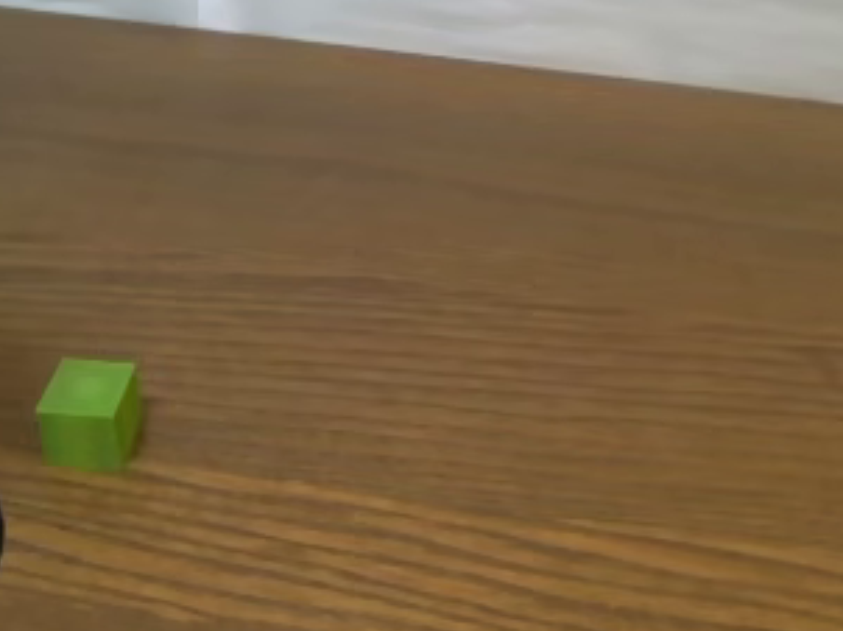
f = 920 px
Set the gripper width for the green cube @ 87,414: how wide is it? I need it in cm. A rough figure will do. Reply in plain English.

Close to 3 centimetres.

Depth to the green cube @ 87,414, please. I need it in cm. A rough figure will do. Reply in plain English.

The green cube @ 87,414 sits about 31 centimetres away.

